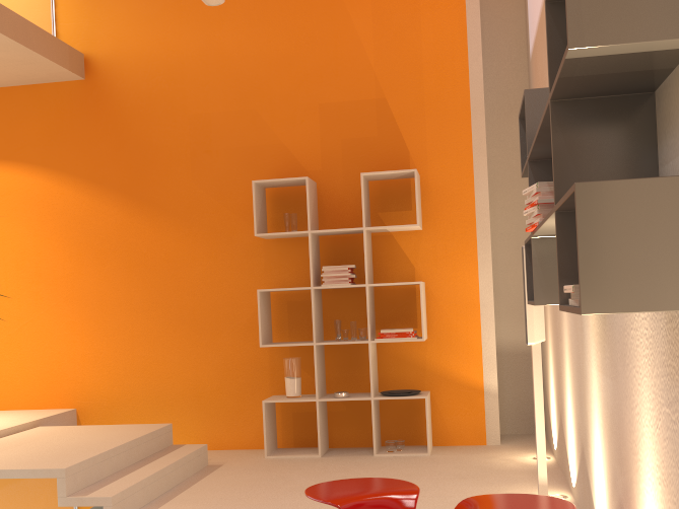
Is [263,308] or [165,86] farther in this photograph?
[165,86]

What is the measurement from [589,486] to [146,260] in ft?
13.4

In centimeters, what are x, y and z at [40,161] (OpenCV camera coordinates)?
(-239, -74, 717)

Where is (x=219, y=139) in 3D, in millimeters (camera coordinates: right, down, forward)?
(-922, -883, 6954)

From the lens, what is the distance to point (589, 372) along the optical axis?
386cm

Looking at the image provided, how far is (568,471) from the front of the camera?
16.4ft

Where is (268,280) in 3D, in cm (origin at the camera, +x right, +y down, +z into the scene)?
(-54, 20, 685)

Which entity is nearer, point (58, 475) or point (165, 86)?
point (58, 475)

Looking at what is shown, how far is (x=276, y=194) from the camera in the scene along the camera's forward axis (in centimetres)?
687

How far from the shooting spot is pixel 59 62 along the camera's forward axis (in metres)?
6.71

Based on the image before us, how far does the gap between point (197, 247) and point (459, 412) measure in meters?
2.35

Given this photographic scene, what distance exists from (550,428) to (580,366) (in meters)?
2.19

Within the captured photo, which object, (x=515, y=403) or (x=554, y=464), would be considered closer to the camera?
(x=554, y=464)

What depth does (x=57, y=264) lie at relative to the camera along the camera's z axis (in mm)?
7115

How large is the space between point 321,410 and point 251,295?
1.06 meters

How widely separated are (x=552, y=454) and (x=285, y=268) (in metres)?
2.36

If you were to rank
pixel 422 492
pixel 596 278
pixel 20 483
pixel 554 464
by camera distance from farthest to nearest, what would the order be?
pixel 20 483 → pixel 554 464 → pixel 422 492 → pixel 596 278

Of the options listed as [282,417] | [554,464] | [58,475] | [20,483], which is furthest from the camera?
[282,417]

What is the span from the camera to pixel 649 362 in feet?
8.10

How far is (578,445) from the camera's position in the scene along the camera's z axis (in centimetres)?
445

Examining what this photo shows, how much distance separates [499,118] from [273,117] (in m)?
1.77

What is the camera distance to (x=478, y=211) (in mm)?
6630

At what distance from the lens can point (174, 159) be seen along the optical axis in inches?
276
